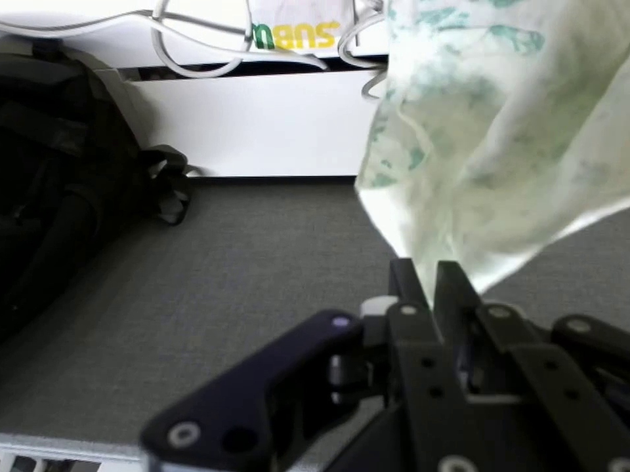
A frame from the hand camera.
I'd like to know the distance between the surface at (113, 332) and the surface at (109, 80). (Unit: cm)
About 33.5 cm

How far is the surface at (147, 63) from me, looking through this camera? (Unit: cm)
About 63.4 cm

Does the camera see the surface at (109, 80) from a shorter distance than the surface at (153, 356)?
Nope

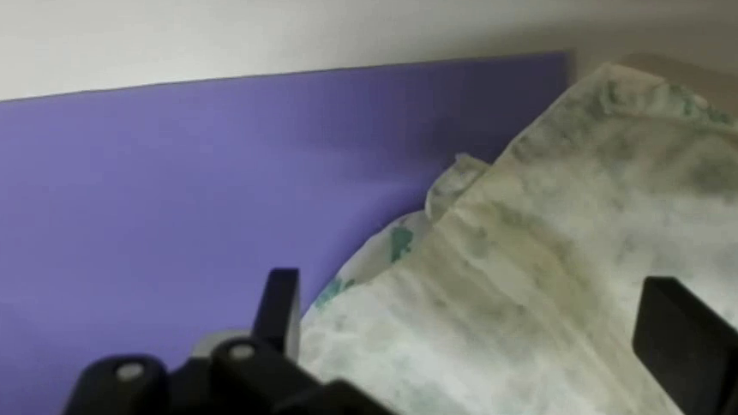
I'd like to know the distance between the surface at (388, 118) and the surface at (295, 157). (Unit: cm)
About 3.6 cm

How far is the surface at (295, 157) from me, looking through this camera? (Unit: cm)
About 22.4 cm

